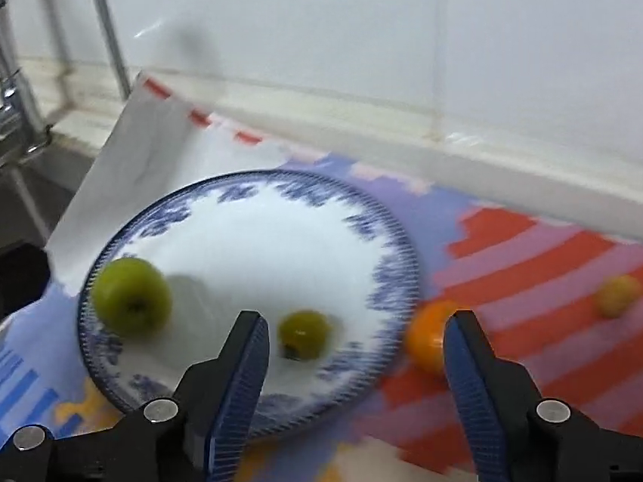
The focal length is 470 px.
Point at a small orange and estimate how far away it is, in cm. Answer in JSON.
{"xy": [426, 330], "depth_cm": 22.5}
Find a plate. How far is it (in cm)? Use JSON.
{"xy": [275, 242], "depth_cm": 31.8}
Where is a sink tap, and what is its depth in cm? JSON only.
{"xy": [19, 115], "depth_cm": 46.0}
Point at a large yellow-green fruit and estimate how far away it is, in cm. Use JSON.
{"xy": [132, 299], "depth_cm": 23.7}
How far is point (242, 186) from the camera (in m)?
0.357
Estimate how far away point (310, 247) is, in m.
0.311
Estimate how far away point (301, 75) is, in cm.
36.5
